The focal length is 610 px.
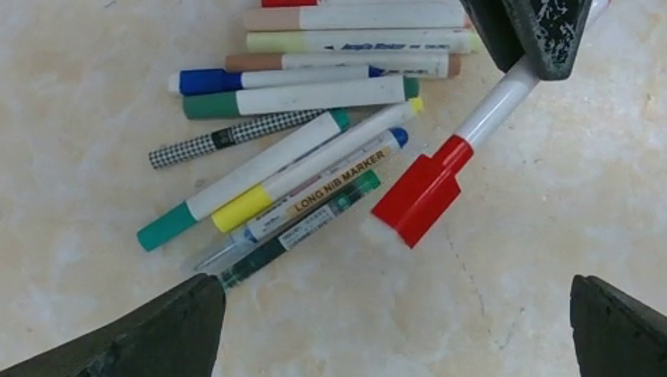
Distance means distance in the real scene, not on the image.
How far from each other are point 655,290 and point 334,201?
16.6cm

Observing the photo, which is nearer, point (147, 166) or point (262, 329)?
point (262, 329)

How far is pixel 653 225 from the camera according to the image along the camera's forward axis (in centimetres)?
29.1

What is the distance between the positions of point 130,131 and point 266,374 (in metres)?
0.149

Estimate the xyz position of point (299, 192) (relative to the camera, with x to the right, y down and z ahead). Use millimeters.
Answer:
(-16, 2, 309)

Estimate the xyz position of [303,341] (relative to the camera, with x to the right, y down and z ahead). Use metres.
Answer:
(-0.015, 0.077, 0.306)

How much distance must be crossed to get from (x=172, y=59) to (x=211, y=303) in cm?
22.8

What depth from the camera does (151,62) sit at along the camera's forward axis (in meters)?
0.345

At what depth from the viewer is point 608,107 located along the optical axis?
1.000ft

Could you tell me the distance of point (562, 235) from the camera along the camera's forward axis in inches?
11.68

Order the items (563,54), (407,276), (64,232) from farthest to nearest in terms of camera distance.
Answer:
(64,232)
(407,276)
(563,54)

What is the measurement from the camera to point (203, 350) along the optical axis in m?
0.137

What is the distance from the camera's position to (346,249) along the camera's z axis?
1.019ft

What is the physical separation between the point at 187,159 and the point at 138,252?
55mm

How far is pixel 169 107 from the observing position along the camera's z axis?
13.33 inches

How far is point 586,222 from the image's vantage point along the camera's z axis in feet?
0.971

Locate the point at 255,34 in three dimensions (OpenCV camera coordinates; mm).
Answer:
(-40, -81, 329)

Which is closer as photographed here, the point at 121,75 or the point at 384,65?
the point at 384,65

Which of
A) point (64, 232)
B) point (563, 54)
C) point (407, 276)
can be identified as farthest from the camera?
point (64, 232)

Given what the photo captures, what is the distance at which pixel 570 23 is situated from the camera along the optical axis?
6.64 inches

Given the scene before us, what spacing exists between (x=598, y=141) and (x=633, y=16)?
0.235ft

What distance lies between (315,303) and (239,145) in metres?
0.092

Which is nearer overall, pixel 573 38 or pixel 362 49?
pixel 573 38
